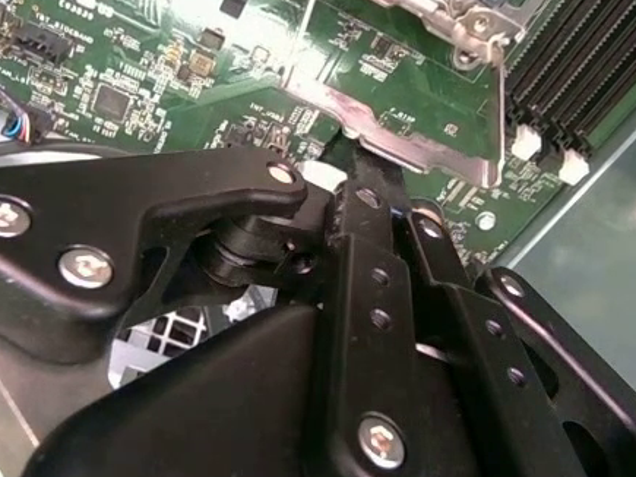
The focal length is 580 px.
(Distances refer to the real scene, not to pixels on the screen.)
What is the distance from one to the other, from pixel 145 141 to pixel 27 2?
59 mm

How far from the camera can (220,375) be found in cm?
7.0

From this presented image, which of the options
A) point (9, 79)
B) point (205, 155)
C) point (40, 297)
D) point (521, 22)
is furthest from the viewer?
point (9, 79)

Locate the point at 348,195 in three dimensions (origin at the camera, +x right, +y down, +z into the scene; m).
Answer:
(0.006, -0.009, 0.122)

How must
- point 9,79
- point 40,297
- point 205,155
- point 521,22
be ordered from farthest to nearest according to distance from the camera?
point 9,79 > point 521,22 > point 205,155 > point 40,297

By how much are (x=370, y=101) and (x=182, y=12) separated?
0.07 metres

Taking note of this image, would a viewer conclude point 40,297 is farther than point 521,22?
No

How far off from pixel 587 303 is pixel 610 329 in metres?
0.02

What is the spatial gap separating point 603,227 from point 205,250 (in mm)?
146

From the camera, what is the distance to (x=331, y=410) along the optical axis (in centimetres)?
6.7

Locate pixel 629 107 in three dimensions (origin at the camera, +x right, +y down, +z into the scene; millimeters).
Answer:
(107, -45, 194)

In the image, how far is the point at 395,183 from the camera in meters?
0.14

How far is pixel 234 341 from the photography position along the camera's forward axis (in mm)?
77

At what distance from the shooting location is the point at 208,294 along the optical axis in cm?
11.5

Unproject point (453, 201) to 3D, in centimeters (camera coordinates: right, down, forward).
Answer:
(5.3, -1.5, 22.4)

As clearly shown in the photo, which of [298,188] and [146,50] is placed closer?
[298,188]

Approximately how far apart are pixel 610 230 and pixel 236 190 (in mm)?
147

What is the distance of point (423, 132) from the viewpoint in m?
0.21

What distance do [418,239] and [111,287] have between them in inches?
2.68

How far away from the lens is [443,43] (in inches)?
7.26

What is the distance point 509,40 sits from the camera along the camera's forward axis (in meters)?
0.18

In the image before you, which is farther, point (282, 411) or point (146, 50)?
point (146, 50)

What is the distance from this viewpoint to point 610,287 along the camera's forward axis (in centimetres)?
21.5
